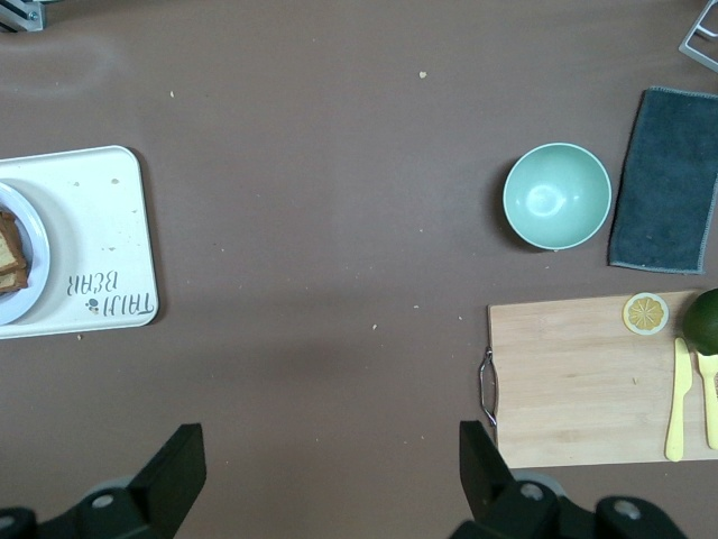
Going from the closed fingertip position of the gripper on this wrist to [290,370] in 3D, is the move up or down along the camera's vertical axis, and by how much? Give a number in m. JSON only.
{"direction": "down", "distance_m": 0.086}

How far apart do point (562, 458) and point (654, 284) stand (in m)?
0.275

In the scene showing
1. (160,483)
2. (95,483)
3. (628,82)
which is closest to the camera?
(160,483)

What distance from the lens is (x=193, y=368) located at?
65.3cm

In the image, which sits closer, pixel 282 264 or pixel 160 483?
pixel 160 483

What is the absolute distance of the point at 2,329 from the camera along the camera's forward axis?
2.188ft

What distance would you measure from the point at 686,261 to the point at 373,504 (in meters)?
0.565

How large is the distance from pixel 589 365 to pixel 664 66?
1.358 ft

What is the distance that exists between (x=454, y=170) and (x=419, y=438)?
39.1 centimetres

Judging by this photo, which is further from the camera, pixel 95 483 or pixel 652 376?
pixel 95 483

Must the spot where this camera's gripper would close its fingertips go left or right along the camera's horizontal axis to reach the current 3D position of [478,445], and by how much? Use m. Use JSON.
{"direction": "right", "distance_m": 0.046}

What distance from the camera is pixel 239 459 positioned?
660 millimetres

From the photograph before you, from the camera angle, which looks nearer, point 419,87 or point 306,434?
point 419,87

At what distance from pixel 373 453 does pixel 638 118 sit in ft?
1.958

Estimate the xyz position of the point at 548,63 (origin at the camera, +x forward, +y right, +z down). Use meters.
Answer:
(0.584, 0.253, -0.282)

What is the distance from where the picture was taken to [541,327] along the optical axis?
599mm

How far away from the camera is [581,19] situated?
0.577m

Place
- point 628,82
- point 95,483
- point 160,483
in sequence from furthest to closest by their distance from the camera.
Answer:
point 95,483
point 628,82
point 160,483

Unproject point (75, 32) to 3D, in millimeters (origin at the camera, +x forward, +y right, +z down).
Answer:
(626, -416, -348)

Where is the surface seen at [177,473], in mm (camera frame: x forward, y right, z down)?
(127, -54, 60)

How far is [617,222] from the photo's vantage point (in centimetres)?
58.8

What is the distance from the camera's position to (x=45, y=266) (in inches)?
25.33

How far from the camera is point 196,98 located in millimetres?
621

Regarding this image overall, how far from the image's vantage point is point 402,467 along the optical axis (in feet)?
2.110

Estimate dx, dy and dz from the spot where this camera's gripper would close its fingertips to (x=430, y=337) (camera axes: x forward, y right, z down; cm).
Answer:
(46.0, 10.9, 3.5)

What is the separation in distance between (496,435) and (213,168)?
1.831 ft

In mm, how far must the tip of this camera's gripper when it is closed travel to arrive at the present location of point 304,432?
524
